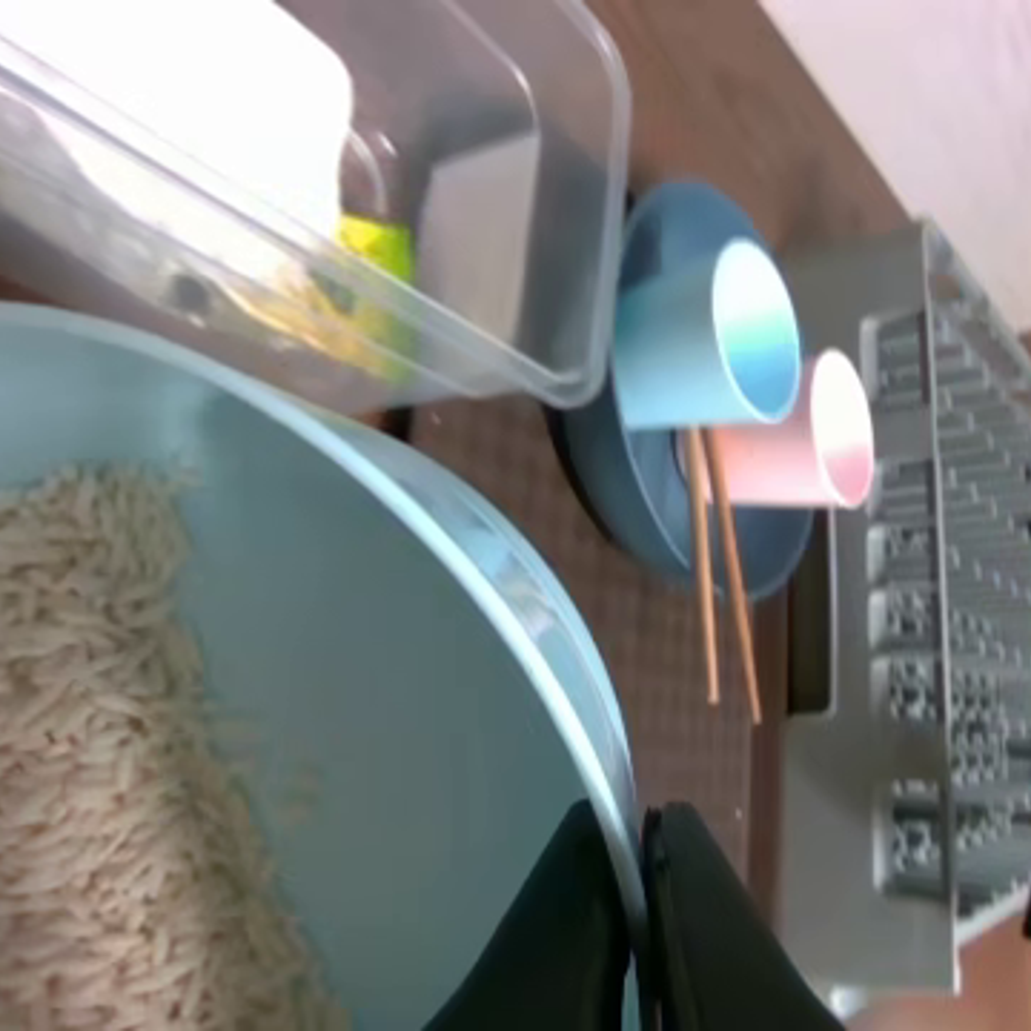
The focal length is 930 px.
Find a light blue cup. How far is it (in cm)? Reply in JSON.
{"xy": [708, 330], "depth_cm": 36.4}
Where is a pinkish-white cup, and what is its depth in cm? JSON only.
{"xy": [797, 459], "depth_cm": 44.1}
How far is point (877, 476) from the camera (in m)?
0.572
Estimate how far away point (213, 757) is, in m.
0.142
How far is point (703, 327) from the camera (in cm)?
36.6
